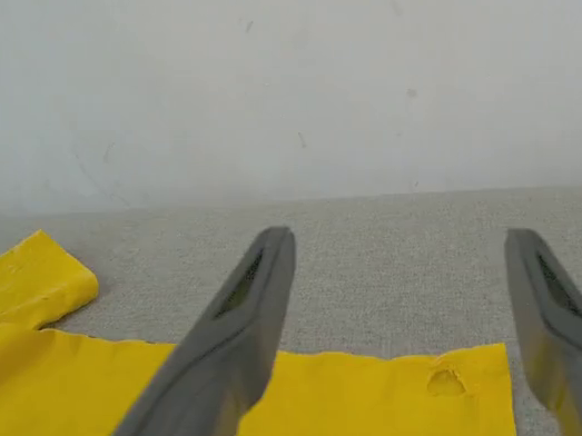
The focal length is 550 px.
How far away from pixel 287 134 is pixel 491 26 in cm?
24.3

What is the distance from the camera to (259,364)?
0.282 ft

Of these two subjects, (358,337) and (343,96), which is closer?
(358,337)

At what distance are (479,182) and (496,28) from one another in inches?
6.97

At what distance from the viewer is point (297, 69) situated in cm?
55.6

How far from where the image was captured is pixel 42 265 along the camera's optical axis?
433 millimetres

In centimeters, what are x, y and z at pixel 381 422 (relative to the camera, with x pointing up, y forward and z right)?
(-9.8, 26.8, 4.3)

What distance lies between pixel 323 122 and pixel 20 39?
321mm

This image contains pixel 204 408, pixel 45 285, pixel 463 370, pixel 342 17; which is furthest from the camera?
pixel 342 17

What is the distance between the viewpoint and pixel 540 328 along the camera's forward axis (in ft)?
0.252

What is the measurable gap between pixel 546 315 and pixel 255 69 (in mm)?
523

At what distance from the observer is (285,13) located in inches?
20.59

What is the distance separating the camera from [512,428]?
0.246 m

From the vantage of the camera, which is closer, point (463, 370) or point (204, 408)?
point (204, 408)

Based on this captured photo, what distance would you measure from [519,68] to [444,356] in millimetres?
334

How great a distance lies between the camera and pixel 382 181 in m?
0.616

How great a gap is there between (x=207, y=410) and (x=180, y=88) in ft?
1.847

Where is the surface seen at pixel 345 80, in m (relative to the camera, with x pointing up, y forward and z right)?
(0.139, 0.551, 0.054)

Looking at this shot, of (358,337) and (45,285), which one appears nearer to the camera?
(358,337)

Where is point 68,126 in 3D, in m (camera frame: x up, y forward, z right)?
(0.105, 0.667, -0.246)

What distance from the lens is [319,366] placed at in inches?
11.91

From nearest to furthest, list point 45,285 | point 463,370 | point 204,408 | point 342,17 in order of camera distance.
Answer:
1. point 204,408
2. point 463,370
3. point 45,285
4. point 342,17

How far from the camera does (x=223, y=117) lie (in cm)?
61.2
